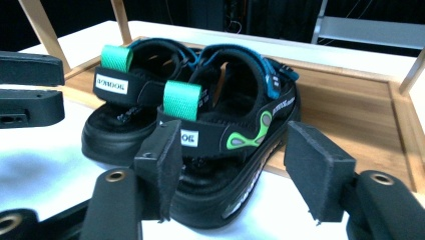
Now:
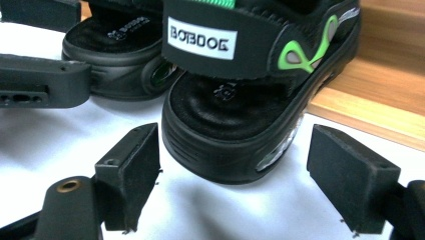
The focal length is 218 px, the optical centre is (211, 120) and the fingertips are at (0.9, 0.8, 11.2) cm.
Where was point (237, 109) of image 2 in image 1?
[207, 173]
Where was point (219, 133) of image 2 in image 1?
[193, 190]
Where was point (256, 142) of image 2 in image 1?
[219, 196]
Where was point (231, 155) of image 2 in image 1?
[202, 206]
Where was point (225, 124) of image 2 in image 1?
[198, 184]
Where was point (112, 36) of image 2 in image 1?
[120, 119]
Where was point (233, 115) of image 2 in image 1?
[203, 177]
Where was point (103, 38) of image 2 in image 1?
[114, 121]
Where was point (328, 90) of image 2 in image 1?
[279, 153]
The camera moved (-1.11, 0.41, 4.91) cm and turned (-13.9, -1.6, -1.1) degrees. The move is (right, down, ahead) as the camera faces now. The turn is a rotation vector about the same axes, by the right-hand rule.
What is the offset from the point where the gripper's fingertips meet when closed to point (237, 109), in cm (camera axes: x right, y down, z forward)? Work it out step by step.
In image 1: (207, 173)
Lens distortion: small
Corrected for the turn = (207, 173) rotated by (13.9, 1.6, 1.1) degrees = (213, 119)
Shift in x = 213 - 237 = -24 px
Pixels from centre = 213 - 211 = 2 px
Depth = (focal length * move right - pixels from centre * move ahead) / shift = (218 * (-1.11) - 2 * 4.91) / (-24) = (-241.98 - 9.82) / (-24) = -251.8 / (-24) = 10.5 cm
Right of the camera = (x - centre x) * depth / focal length = (237 - 211) * 10.5 / 218 = 1.3 cm
Down from the camera = (y - centre y) * depth / focal length = (109 - 120) * 10.5 / 218 = -0.5 cm
From the fingertips = (right, down, depth) - fingertips = (1.3, -0.5, 10.5) - (0.9, 0.8, 11.2) = (0.4, -1.3, -0.7) cm
Between the fingers? maybe
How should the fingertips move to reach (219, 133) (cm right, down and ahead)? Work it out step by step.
In image 1: (193, 190)
Lens distortion: small
Corrected for the turn = (193, 190) rotated by (13.9, 1.6, 1.1) degrees = (199, 135)
Shift in x = 199 - 219 = -20 px
Pixels from centre = 199 - 211 = -12 px
Depth = (focal length * move right - pixels from centre * move ahead) / shift = (218 * (-1.11) - (-12) * 4.91) / (-20) = (-241.98 - (-58.92)) / (-20) = -183.06 / (-20) = 9.2 cm
Right of the camera = (x - centre x) * depth / focal length = (219 - 211) * 9.2 / 218 = 0.3 cm
Down from the camera = (y - centre y) * depth / focal length = (133 - 120) * 9.2 / 218 = 0.5 cm
From the fingertips = (right, down, depth) - fingertips = (0.3, 0.5, 9.2) - (0.9, 0.8, 11.2) = (-0.6, -0.3, -2.0) cm
Between the fingers? yes
